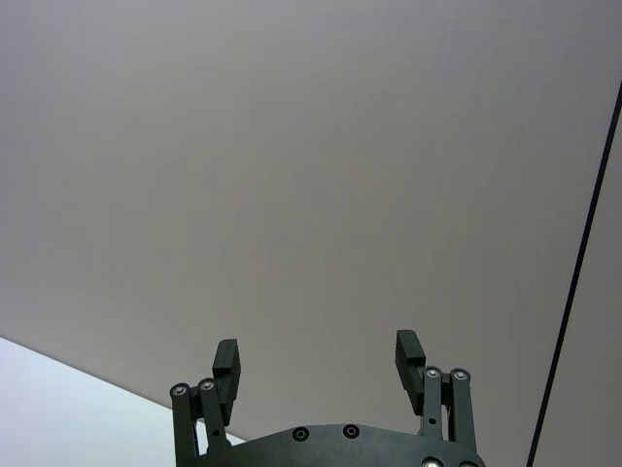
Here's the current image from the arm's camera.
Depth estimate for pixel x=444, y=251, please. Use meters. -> 0.333 meters
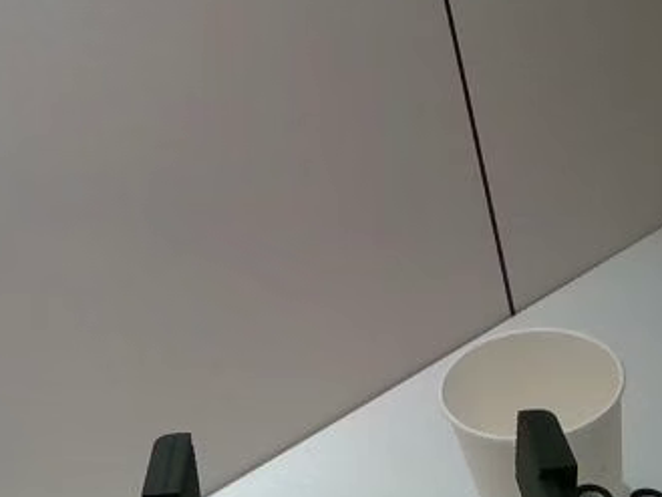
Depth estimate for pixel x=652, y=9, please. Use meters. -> 0.646 meters
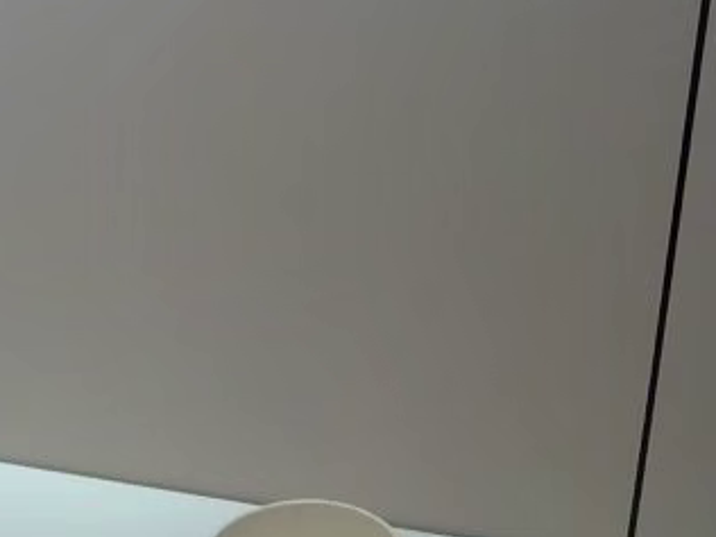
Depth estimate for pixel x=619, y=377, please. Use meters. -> 0.513 meters
